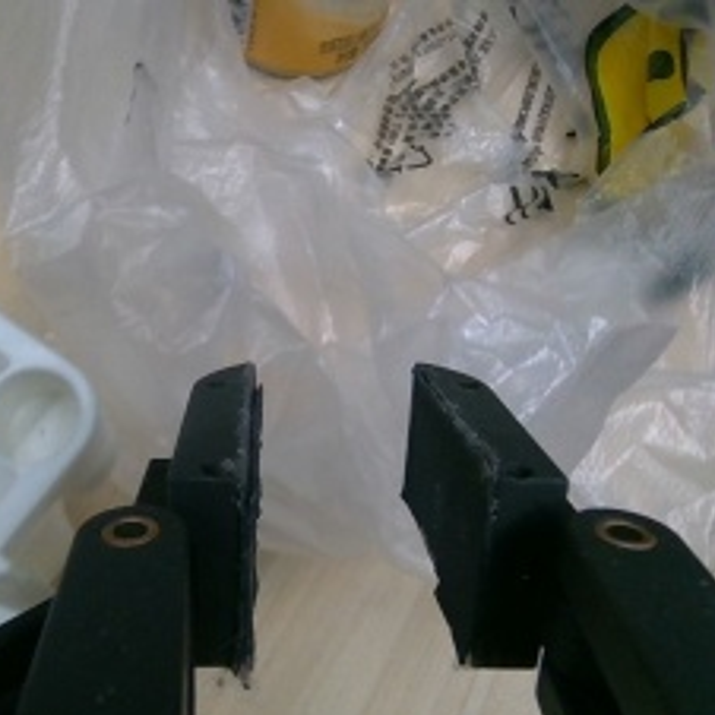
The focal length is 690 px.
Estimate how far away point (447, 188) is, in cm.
21.4
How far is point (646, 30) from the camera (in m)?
0.226
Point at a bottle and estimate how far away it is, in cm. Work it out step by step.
Location: (305, 36)
Opposite edges: (245, 37), (371, 37)
Size in the image = 371 - 245 = 126 px
Physical size ≈ 4.1 cm
Distance = focal length * physical size / size in the image = 690 * 4.1 / 126 = 22.5 cm
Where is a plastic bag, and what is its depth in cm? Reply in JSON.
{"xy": [510, 213], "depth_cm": 21.3}
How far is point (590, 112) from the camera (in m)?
0.226
